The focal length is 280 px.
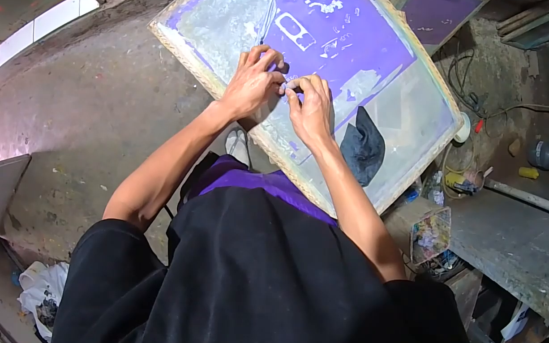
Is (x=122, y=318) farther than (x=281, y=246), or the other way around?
(x=281, y=246)

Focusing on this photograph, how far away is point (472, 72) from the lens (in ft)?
4.939

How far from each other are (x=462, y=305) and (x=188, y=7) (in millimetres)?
2635

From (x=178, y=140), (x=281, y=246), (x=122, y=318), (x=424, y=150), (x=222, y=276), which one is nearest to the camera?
(x=122, y=318)

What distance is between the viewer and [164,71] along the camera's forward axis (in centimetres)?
117.3

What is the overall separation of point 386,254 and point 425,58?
1.572 ft

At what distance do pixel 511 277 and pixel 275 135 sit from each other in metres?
1.201

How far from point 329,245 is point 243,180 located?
234 millimetres

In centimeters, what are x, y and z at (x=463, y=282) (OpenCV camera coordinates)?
(146.1, 83.2, 163.3)

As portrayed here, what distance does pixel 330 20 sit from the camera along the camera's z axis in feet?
1.664

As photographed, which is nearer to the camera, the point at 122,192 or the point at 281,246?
the point at 281,246

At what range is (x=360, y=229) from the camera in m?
0.409

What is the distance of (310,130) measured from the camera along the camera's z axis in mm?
466

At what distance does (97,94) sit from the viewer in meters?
1.157

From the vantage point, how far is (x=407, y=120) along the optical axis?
0.645 meters

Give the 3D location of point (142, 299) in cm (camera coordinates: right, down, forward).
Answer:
(-11.4, 10.7, 19.8)

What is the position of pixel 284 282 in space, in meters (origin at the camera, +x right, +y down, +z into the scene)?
(0.008, 0.100, 0.234)

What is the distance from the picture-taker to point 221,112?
43.9 centimetres

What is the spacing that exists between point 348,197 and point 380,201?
0.221m

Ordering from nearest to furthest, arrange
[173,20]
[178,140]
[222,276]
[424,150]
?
[222,276]
[178,140]
[173,20]
[424,150]

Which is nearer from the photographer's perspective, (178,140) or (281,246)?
(281,246)

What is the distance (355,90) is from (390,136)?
0.159 m

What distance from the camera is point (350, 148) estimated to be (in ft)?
1.850
